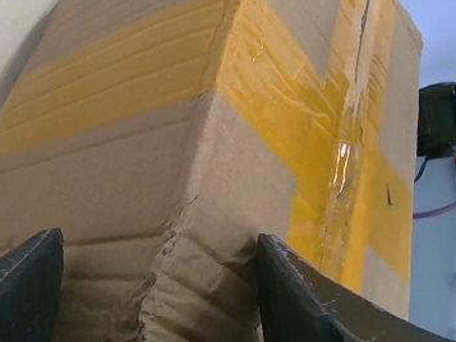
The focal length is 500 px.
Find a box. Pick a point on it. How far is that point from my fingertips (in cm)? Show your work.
Where the fingertips would meet: at (156, 242), depth ≈ 14.8 cm
Box: at (215, 95), depth ≈ 14.7 cm
Ahead = object depth - fingertip depth = 14.7 - 14.8 = -0.1 cm
Right of the fingertips ≈ 1.7 cm
Down from the fingertips ≈ -4.3 cm
Total distance = √(ahead² + right² + down²) = √((-0.1)² + 1.7² + (-4.3)²) = 4.6 cm
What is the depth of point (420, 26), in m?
0.853
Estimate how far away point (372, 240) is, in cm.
20.9
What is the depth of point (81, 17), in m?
0.258
